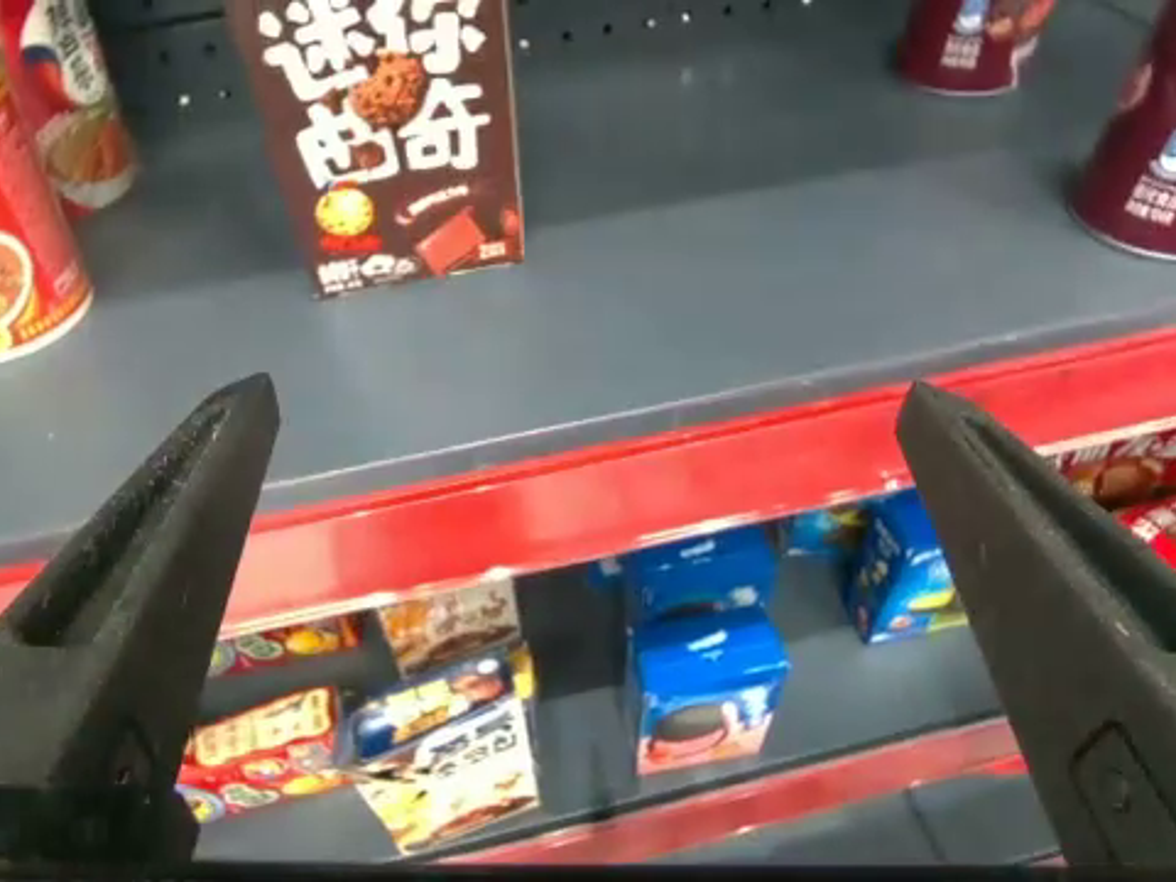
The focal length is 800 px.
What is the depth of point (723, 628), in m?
0.559
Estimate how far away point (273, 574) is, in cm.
25.2
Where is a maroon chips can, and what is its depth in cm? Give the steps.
Position in the image: (380, 74)
Opposite edges: (270, 149), (512, 131)
Size in pixels = sqrt((512 - 270)^2 + (149 - 131)^2) = 243 px
Actual size: about 8.8 cm
Depth = focal length * actual size / size in pixels = 800 * 8.8 / 243 = 29.0 cm
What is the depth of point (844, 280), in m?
0.302
